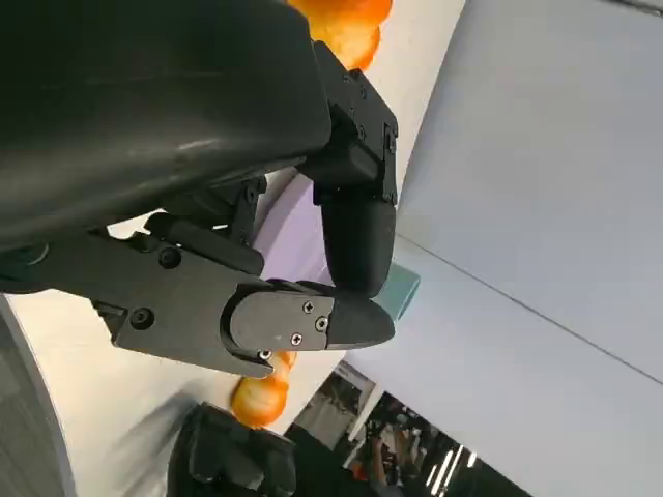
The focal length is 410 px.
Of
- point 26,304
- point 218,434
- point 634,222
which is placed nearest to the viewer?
point 26,304

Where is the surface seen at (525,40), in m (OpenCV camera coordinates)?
(0.206, -0.230, 0.442)

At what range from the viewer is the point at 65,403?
0.23m

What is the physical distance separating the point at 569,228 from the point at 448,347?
0.30 metres

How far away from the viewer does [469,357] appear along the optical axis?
712mm

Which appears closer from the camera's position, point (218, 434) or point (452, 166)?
point (218, 434)

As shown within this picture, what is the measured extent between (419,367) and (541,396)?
21.5 cm

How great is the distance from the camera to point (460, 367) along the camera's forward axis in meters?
0.73

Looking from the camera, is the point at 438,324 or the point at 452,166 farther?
the point at 438,324

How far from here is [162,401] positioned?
336 mm

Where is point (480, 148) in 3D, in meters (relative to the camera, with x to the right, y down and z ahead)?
(0.186, -0.133, 0.530)

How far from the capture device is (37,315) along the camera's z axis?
0.615ft

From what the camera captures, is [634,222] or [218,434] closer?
[218,434]

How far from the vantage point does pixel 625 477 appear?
66.4 cm

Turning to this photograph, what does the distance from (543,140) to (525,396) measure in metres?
0.44

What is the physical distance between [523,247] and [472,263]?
0.264 ft

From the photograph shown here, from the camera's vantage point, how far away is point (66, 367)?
0.22 metres

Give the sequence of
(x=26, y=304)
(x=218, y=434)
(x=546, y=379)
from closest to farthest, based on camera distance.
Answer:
(x=26, y=304) → (x=218, y=434) → (x=546, y=379)

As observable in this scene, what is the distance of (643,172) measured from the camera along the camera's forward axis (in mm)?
448

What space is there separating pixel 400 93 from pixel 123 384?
359mm

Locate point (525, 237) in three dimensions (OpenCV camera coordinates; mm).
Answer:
(260, -17, 560)

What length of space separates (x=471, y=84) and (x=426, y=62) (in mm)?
90

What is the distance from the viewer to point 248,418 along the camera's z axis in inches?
16.96
